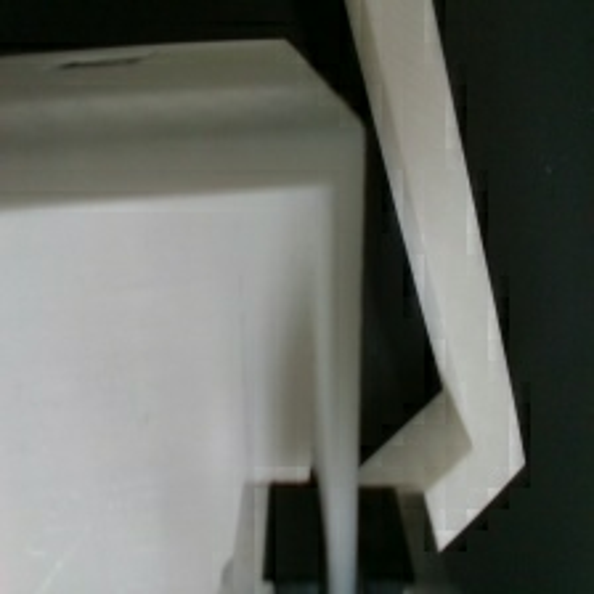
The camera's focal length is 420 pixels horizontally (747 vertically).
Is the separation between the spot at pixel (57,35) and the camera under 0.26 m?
yes
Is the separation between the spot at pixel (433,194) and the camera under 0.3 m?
yes
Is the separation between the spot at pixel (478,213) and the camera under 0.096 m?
no
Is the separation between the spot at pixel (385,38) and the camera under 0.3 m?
yes
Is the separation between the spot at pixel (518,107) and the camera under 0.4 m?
yes
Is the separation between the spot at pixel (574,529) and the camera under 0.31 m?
yes
